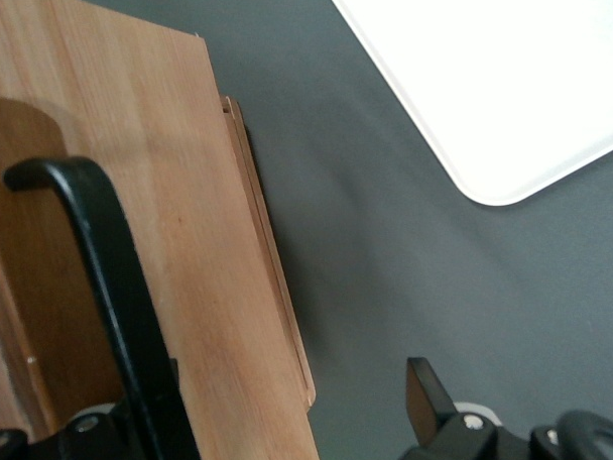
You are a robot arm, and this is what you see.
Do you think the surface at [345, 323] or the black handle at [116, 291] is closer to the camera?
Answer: The black handle at [116, 291].
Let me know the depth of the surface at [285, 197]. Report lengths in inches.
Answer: It's 15.9 in away.
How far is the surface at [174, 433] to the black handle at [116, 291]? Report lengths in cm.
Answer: About 4.6 cm apart.
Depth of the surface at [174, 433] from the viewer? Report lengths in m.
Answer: Around 0.113 m.
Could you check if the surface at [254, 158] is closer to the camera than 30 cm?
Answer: No
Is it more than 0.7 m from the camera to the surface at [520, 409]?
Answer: No
